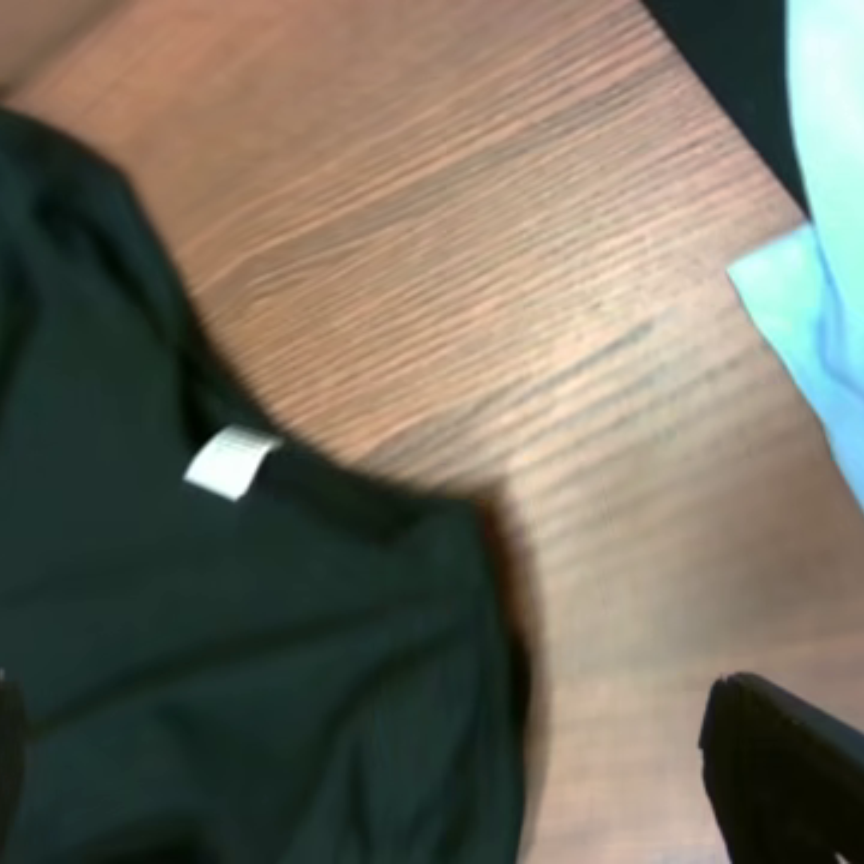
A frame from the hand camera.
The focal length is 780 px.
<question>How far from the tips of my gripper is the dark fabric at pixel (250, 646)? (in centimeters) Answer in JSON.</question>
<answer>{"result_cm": 28.1}</answer>
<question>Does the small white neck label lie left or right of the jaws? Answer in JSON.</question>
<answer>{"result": "left"}</answer>
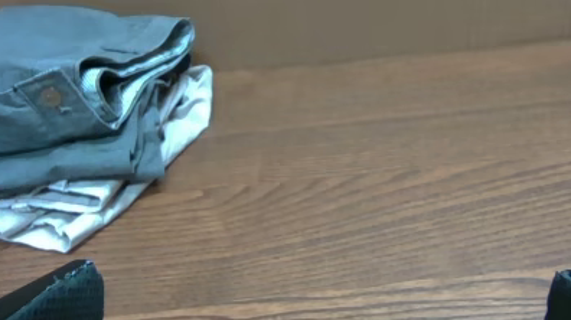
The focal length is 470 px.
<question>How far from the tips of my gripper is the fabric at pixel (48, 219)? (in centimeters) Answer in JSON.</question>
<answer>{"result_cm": 33.5}</answer>
